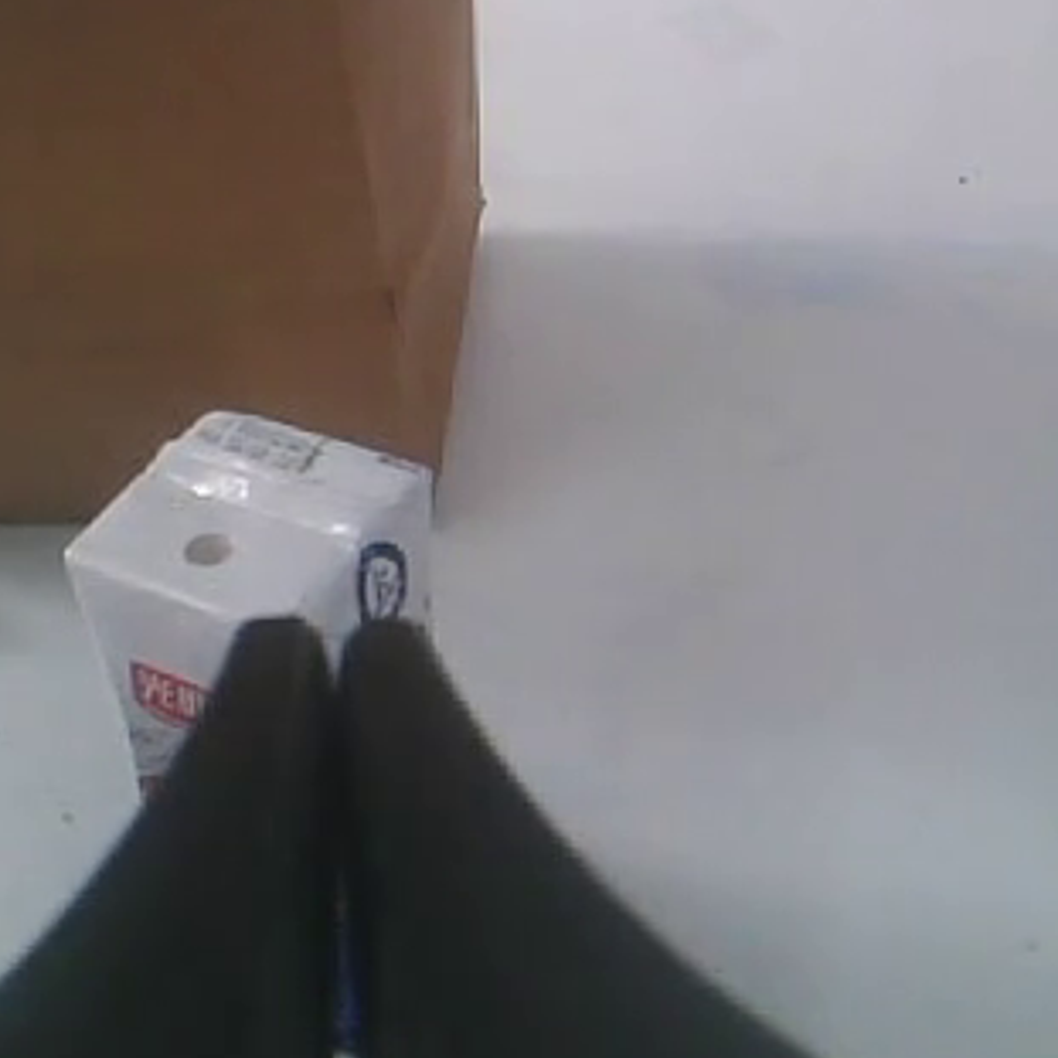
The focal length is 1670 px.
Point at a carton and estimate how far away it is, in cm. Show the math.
Position in the image: (239, 559)
Opposite edges: (99, 647), (405, 464)
Apparent size = √((405 - 99)² + (647 - 464)²) = 357 px
Actual size ≈ 5.8 cm
Distance from the camera = focal length · actual size / apparent size = 1670 · 5.8 / 357 = 27.1 cm
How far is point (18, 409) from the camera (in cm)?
40.4
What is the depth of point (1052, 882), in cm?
31.1
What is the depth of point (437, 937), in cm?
7.8
